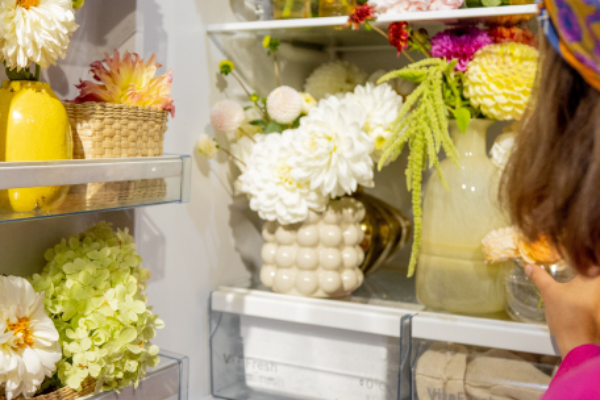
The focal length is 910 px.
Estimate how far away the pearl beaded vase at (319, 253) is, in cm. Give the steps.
Opposite edges: (260, 253), (364, 253)
Real size ~ 18.0 cm
Size in pixels = 364 - 260 = 104 px
Depth = focal length * real size / size in pixels = 910 * 18.0 / 104 = 157.5 cm
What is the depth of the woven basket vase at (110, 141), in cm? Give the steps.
Opposite edges: (113, 103), (113, 207)
Real size ~ 13.9 cm
Size in pixels = 207 - 103 = 104 px
Depth = focal length * real size / size in pixels = 910 * 13.9 / 104 = 121.6 cm
